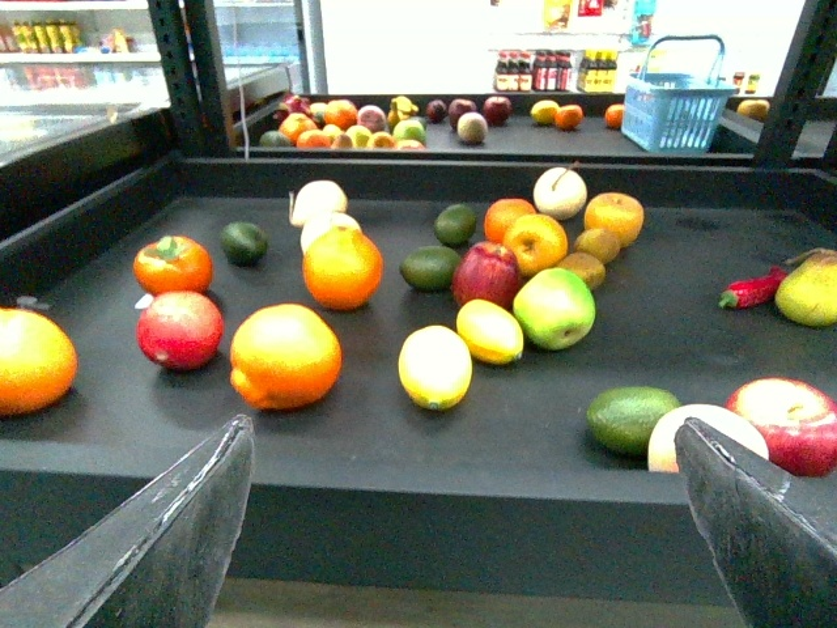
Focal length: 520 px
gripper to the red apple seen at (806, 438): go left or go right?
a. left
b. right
b
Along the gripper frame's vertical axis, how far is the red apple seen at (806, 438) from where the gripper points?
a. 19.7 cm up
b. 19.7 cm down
b
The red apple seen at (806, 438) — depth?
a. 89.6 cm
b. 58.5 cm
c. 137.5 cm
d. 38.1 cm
d
